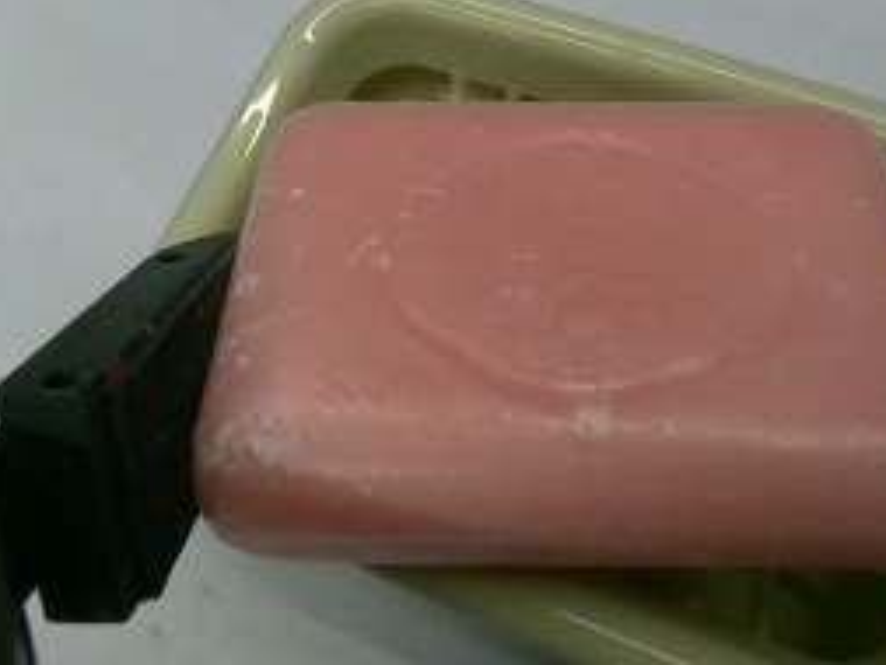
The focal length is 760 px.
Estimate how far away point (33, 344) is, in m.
0.139
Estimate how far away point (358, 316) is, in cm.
7.4
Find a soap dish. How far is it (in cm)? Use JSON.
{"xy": [428, 40], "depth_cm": 12.6}
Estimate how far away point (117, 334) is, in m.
0.071
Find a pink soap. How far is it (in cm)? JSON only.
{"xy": [583, 358], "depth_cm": 7.1}
